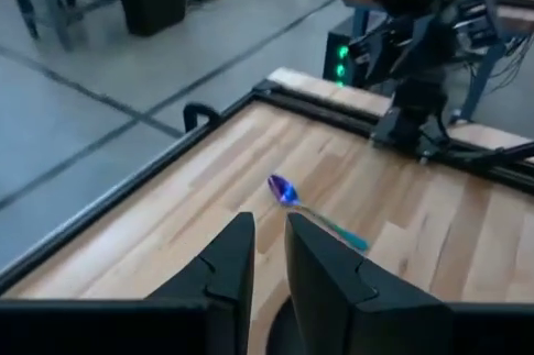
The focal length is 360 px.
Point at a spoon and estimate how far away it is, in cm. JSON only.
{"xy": [282, 188], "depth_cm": 65.1}
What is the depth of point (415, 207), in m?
0.629
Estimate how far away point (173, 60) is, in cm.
331.2
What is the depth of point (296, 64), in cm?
317.2
